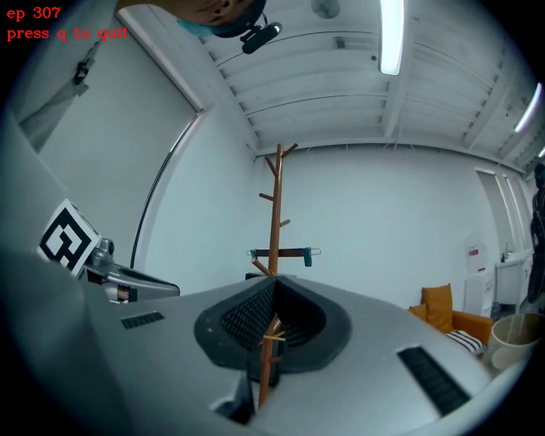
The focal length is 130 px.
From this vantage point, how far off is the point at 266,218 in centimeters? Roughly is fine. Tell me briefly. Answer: That's 163 centimetres.
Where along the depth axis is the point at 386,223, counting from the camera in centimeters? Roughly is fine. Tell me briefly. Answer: That's 114 centimetres.
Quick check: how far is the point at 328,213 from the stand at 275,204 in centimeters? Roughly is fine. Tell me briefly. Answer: About 110 centimetres apart.
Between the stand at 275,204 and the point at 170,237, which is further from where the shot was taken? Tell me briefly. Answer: The point at 170,237 is more distant.
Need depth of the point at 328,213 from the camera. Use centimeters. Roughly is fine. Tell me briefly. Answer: Its depth is about 140 centimetres.
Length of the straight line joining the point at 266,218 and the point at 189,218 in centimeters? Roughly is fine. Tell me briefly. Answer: approx 93 centimetres
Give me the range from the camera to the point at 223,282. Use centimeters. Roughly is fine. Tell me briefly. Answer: 119 centimetres from the camera.
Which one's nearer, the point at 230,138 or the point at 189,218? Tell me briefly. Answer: The point at 189,218, I think.
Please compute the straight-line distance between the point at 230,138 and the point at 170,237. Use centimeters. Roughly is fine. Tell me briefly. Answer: About 128 centimetres, straight-line.
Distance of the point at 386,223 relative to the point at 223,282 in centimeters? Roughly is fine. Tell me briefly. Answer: It comes to 185 centimetres.
